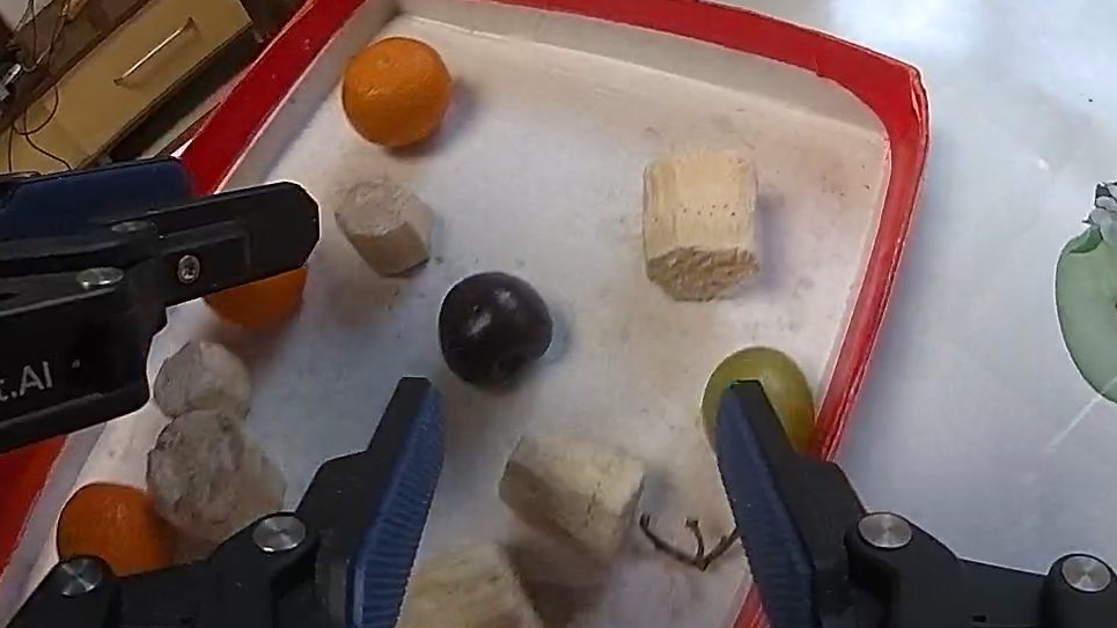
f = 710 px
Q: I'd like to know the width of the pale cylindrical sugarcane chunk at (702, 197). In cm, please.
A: 2.6cm
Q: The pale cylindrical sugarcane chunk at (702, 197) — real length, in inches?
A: 1.4in
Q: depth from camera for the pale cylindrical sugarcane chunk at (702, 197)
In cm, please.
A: 16.6cm
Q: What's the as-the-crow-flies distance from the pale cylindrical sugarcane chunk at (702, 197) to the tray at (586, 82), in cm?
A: 8.0cm
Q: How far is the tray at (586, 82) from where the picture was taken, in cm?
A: 23.1cm
